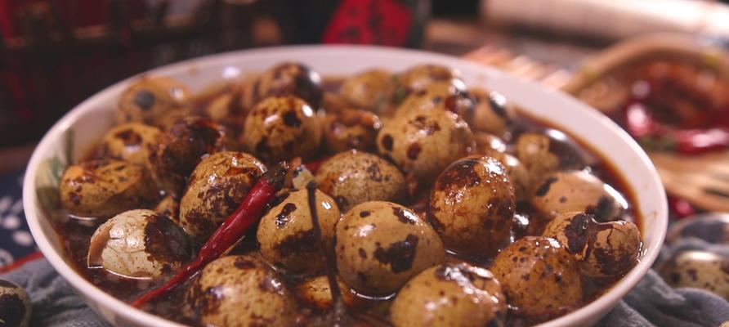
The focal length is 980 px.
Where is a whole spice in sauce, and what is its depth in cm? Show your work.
Pixel: (228, 230)
Opposite edges: (136, 306), (287, 169)
Size in pixels = √((287 − 136)² + (306 − 169)²) = 204 px
Actual size ≈ 6.0 cm
Depth = focal length × actual size / size in pixels = 980 × 6.0 / 204 = 28.8 cm
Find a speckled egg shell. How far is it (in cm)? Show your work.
Pixel: (383, 247)
Opposite edges: (336, 253), (440, 241)
Size in pixels = √((440 − 336)² + (253 − 241)²) = 105 px
Actual size ≈ 2.9 cm
Depth = focal length × actual size / size in pixels = 980 × 2.9 / 105 = 27.1 cm
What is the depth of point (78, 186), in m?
0.312
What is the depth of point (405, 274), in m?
0.273
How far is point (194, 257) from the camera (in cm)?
29.5
